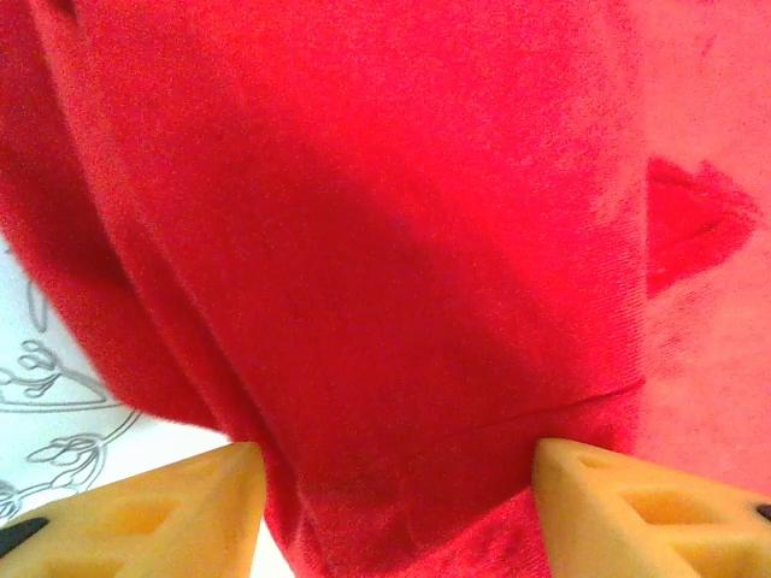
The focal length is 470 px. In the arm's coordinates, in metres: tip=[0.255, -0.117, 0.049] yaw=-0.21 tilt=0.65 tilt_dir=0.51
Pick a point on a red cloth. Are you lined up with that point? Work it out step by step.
Red cloth: at (341, 235)
Going straight down, the gripper lands at: (383, 451)
Offset right in the picture ≈ -0.008 m
Offset up in the picture ≈ 0.045 m
Picture right, in the arm's axes = (cos(yaw), sin(yaw)) = (cos(-0.21), sin(-0.21)) = (0.978, -0.208)
Picture up, in the arm's axes = (-sin(yaw), cos(yaw)) = (0.208, 0.978)
Move = offset right * picture right + offset up * picture up = -0.008 * (0.978, -0.208) + 0.045 * (0.208, 0.978) = (0.002, 0.046) m
New position = tip + move = (0.255, -0.117) + (0.002, 0.046) = (0.257, -0.071) m
Distance to move = sqrt(0.002^2 + 0.046^2) = 0.046 m
Lined up (within 0.02 m)? 0.046 >= 0.02, so no
